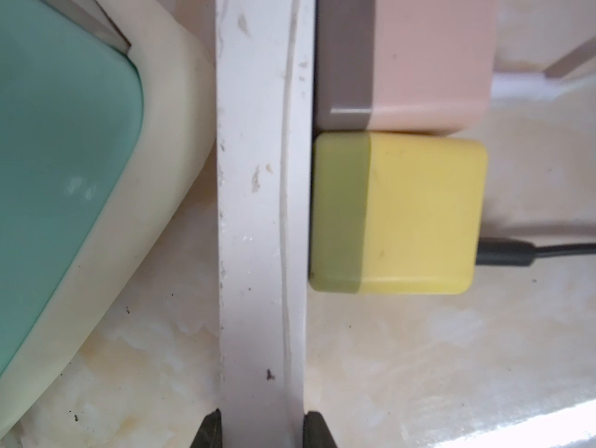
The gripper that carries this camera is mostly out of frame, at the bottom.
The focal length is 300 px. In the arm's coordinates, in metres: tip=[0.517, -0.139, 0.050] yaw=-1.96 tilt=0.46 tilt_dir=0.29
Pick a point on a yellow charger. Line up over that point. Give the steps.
Yellow charger: pixel (399, 214)
Going straight down, the gripper lands at: (258, 432)
Gap right in the image ≈ 0.038 m
Gap up in the image ≈ 0.062 m
Image right, in the arm's axes = (cos(yaw), sin(yaw)) = (cos(-1.96), sin(-1.96)) = (-0.379, -0.925)
Image up, in the arm's axes = (-sin(yaw), cos(yaw)) = (0.925, -0.379)
Move = gap right × image right + gap up × image up = 0.038 × (-0.379, -0.925) + 0.062 × (0.925, -0.379) = (0.043, -0.059) m
New position = tip + move = (0.517, -0.139) + (0.043, -0.059) = (0.560, -0.198) m
Length of the move = √(0.043² + (-0.059)²) = 0.073 m
Already lined up (within 0.02 m)? 0.073 ≥ 0.02, so no
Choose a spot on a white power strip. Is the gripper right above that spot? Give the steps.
White power strip: pixel (256, 213)
Going straight down, the gripper lands at: (258, 432)
Gap right in the image ≈ 0.004 m
Gap up in the image ≈ 0.063 m
Image right, in the arm's axes = (cos(yaw), sin(yaw)) = (cos(-1.96), sin(-1.96)) = (-0.379, -0.925)
Image up, in the arm's axes = (-sin(yaw), cos(yaw)) = (0.925, -0.379)
Move = gap right × image right + gap up × image up = 0.004 × (-0.379, -0.925) + 0.063 × (0.925, -0.379) = (0.057, -0.028) m
New position = tip + move = (0.517, -0.139) + (0.057, -0.028) = (0.574, -0.167) m
Length of the move = √(0.057² + (-0.028)²) = 0.064 m
Lined up (within 0.02 m)? 0.064 ≥ 0.02, so no
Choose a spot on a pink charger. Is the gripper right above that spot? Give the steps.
Pink charger: pixel (426, 65)
Going straight down, the gripper lands at: (258, 432)
Gap right in the image ≈ 0.043 m
Gap up in the image ≈ 0.096 m
Image right, in the arm's axes = (cos(yaw), sin(yaw)) = (cos(-1.96), sin(-1.96)) = (-0.379, -0.925)
Image up, in the arm's axes = (-sin(yaw), cos(yaw)) = (0.925, -0.379)
Move = gap right × image right + gap up × image up = 0.043 × (-0.379, -0.925) + 0.096 × (0.925, -0.379) = (0.073, -0.076) m
New position = tip + move = (0.517, -0.139) + (0.073, -0.076) = (0.590, -0.215) m
Length of the move = √(0.073² + (-0.076)²) = 0.105 m
Lined up (within 0.02 m)? 0.105 ≥ 0.02, so no
